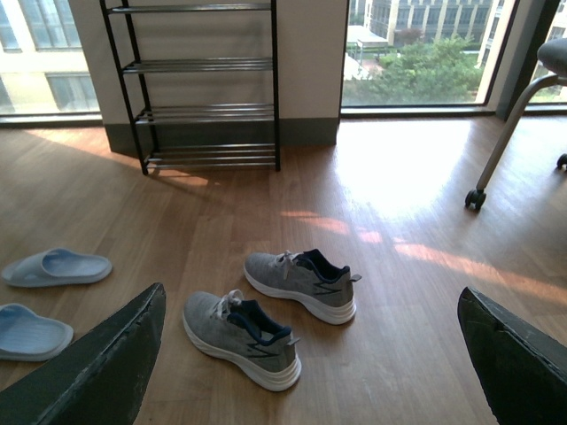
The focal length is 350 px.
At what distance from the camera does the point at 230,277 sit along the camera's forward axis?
0.83m

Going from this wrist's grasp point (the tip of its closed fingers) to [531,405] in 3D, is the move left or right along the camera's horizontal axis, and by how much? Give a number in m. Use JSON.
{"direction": "right", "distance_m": 0.044}

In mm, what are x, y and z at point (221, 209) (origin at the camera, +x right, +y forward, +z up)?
(-188, 1075, 22)

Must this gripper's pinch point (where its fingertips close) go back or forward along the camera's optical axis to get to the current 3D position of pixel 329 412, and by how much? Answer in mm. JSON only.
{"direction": "forward", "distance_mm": 469}

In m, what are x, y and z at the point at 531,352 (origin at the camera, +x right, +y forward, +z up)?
(0.051, 0.072, -0.028)

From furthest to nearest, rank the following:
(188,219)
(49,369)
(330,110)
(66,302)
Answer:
(330,110) > (188,219) > (66,302) > (49,369)

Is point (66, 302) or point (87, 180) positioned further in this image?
point (87, 180)

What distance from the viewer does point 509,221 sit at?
102.2 centimetres

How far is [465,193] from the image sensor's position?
1.16 meters

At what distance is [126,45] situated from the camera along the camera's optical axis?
1.20 m

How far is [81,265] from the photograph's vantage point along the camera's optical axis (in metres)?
0.83

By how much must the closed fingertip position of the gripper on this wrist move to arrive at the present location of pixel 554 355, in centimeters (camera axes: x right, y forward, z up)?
(4.6, -3.0, -0.5)

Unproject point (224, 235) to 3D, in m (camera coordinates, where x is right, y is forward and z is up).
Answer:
(-0.161, 0.960, -0.052)

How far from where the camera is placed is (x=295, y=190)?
3.851 feet

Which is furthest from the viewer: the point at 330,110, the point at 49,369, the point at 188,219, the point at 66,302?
the point at 330,110

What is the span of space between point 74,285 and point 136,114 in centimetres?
77.3

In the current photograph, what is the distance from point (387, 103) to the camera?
1.82 meters

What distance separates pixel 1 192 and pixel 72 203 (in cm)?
27.5

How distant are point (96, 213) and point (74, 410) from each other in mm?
1121

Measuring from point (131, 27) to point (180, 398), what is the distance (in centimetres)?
114.1

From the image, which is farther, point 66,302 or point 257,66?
point 257,66

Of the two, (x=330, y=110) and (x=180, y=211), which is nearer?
(x=180, y=211)

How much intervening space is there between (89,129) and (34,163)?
36.3 cm

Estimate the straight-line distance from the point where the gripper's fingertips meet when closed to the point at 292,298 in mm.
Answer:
667

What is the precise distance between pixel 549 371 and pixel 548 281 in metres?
0.94

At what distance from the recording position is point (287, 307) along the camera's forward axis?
29.72 inches

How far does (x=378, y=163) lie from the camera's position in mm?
1354
